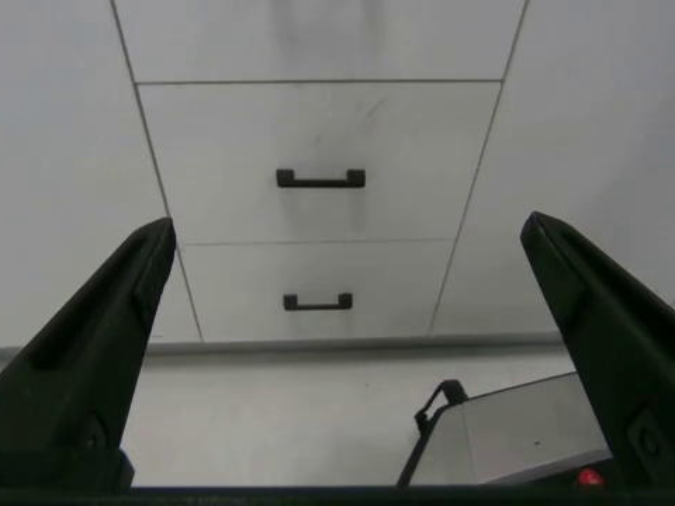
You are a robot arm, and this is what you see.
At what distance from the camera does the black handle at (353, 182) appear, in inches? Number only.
21

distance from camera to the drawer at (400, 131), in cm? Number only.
50

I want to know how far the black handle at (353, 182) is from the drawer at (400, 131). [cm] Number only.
8

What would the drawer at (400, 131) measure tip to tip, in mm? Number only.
366

